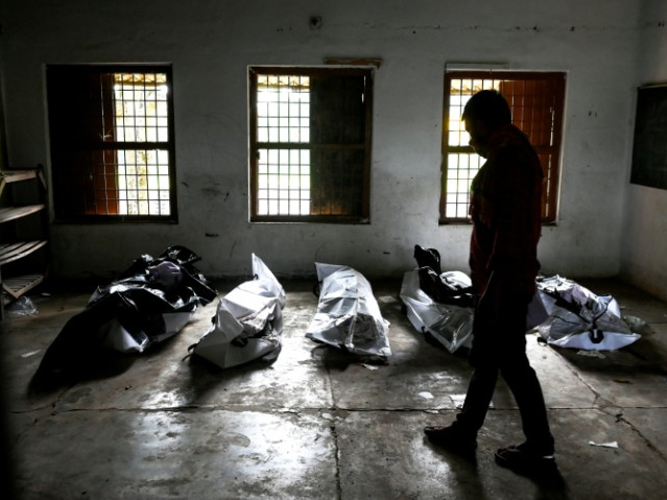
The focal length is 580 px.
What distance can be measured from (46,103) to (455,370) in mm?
4558

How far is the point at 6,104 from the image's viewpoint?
18.2ft

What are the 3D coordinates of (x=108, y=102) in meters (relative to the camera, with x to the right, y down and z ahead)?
(-2.20, -1.43, 5.68)

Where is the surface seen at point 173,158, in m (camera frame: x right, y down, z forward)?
(-1.57, -0.91, 5.74)

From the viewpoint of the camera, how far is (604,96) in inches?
226

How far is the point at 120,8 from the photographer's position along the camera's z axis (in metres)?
5.47

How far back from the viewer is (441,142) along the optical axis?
5.74m

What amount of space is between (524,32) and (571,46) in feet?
1.60

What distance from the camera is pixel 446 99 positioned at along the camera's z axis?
574 centimetres

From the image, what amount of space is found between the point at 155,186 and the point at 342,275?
2.21 metres

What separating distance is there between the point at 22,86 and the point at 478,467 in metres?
5.30

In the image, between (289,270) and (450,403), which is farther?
(289,270)

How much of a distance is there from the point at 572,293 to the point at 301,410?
2329mm

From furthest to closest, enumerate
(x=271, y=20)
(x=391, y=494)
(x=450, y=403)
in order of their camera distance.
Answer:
(x=271, y=20), (x=450, y=403), (x=391, y=494)

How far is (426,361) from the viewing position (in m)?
3.85

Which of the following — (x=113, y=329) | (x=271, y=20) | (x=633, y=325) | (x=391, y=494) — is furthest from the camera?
(x=271, y=20)

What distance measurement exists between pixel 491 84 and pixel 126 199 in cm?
383

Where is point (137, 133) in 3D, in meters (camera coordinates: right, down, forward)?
(-1.93, -1.15, 5.73)

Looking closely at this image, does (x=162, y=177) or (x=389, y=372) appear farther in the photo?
(x=162, y=177)

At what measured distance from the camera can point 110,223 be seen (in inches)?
227

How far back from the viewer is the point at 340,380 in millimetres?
3518

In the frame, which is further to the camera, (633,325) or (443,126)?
(443,126)

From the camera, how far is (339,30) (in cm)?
554
